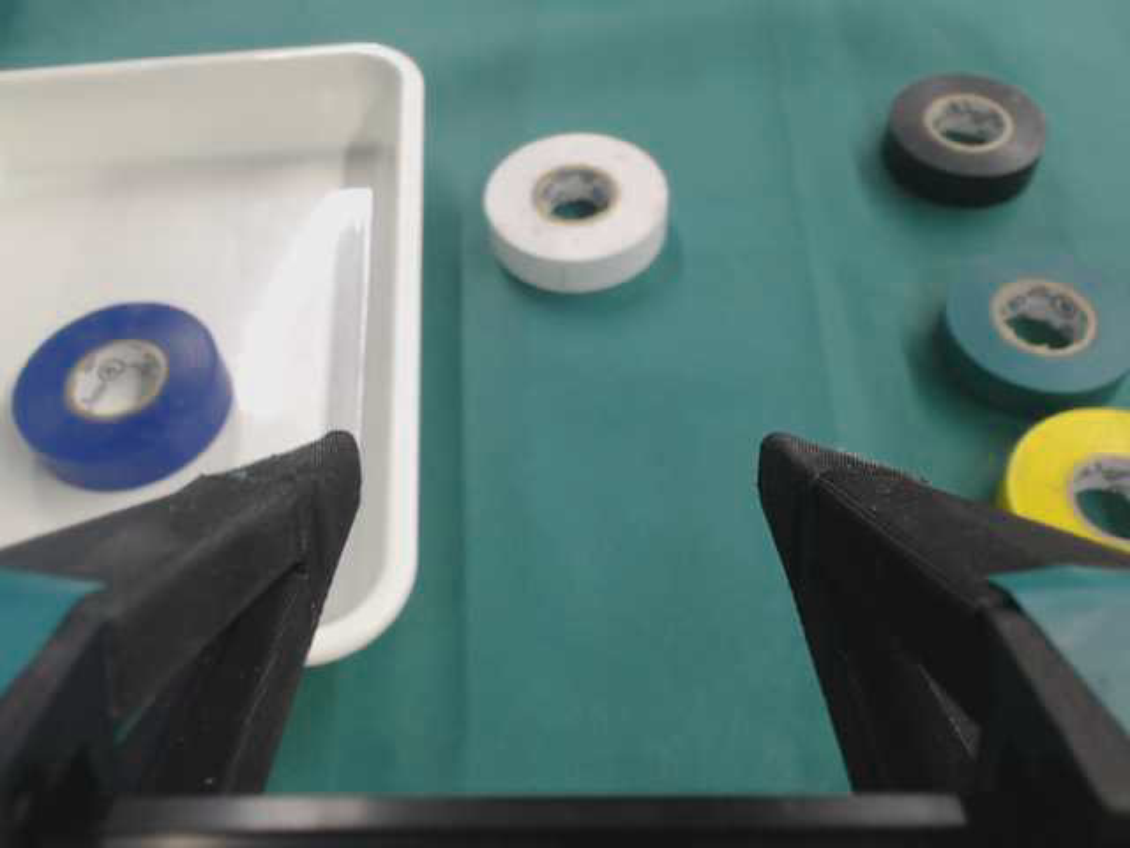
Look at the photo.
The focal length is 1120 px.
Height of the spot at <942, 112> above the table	1.6 cm
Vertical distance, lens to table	34.4 cm
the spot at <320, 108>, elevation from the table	2.0 cm
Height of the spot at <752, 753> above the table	0.0 cm
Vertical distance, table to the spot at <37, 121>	2.5 cm
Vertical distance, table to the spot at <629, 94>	0.0 cm
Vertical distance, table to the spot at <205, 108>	2.4 cm
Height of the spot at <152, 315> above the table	2.5 cm
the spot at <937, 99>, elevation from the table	1.7 cm
